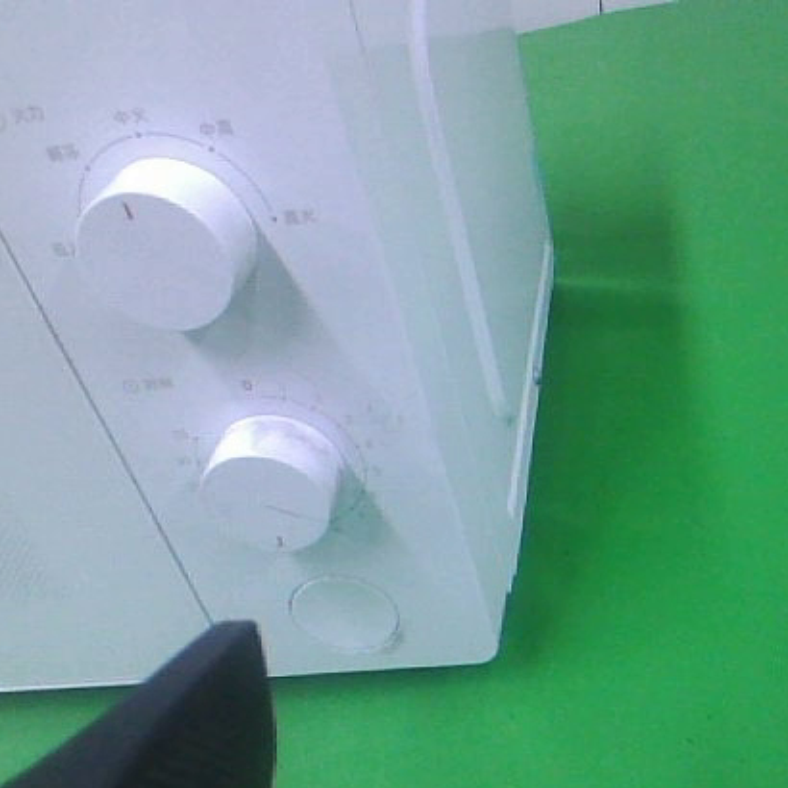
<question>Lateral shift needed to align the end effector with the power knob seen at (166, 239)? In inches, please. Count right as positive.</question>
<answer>-3.0</answer>
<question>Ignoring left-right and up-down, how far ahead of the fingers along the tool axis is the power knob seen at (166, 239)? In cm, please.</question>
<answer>11.6</answer>
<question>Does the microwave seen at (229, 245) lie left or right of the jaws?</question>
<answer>left</answer>
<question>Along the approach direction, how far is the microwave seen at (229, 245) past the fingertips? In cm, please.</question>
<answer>11.7</answer>
